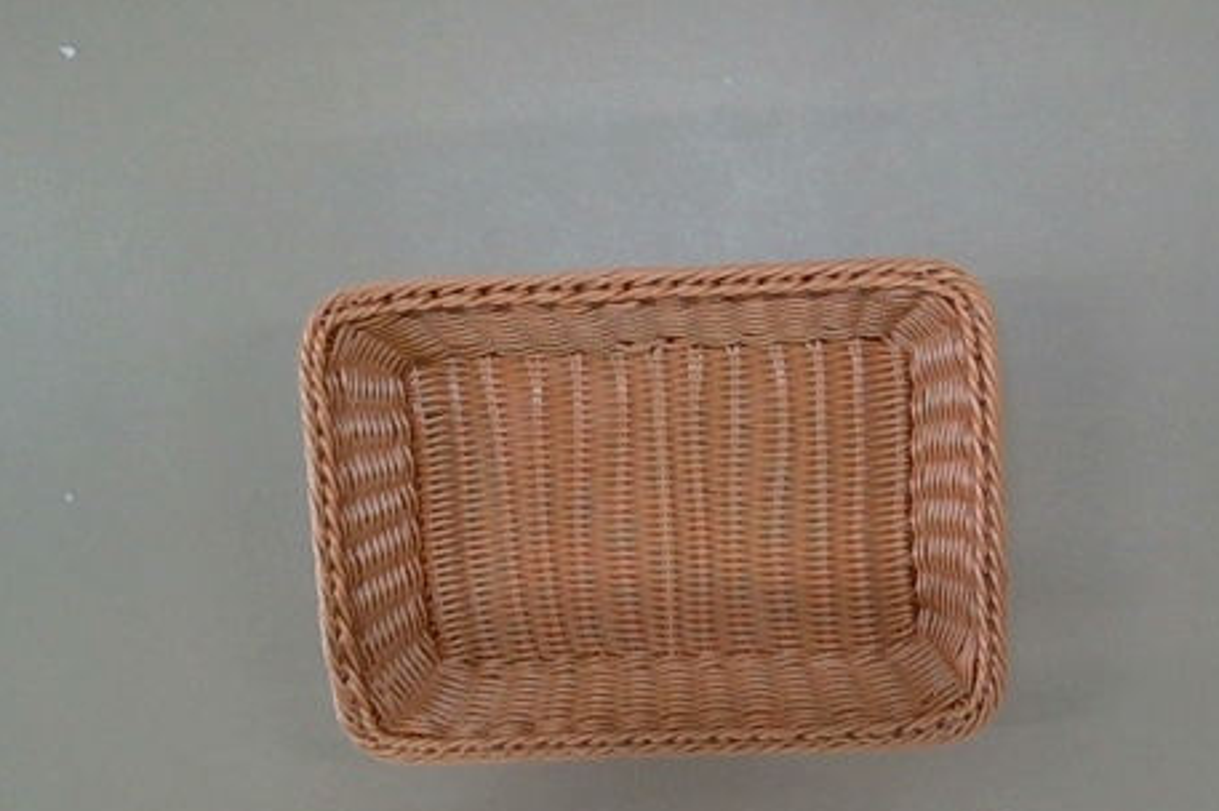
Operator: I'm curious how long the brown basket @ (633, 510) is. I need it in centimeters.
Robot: 34.0 centimeters
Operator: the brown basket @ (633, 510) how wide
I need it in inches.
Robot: 9.4 inches
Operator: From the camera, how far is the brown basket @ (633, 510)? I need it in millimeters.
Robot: 570 millimeters
